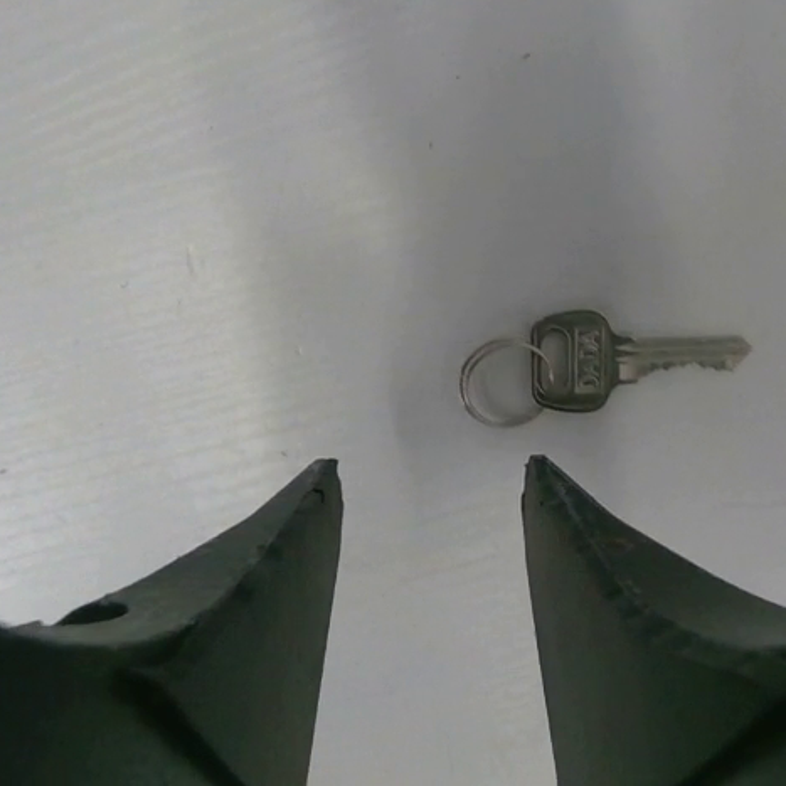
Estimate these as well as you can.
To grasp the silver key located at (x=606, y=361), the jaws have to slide right.
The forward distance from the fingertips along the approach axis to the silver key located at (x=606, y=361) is 3.8 cm.
